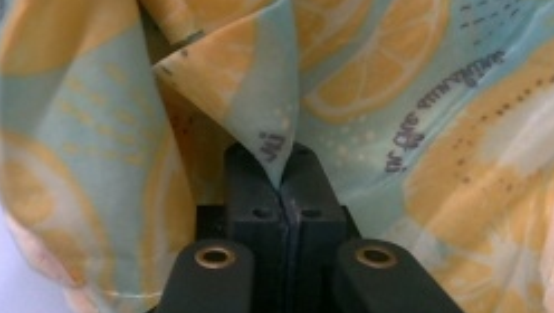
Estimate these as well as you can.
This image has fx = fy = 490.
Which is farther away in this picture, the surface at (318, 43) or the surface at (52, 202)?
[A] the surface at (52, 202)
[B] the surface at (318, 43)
[B] the surface at (318, 43)
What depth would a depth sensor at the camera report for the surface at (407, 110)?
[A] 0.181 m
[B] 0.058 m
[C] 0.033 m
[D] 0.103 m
[D] 0.103 m
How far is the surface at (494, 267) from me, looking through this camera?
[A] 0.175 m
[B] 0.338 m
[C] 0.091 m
[C] 0.091 m
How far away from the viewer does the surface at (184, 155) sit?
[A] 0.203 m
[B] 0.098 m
[B] 0.098 m
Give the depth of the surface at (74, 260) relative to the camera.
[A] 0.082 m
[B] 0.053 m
[A] 0.082 m
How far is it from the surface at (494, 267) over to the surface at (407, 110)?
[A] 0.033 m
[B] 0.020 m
[A] 0.033 m
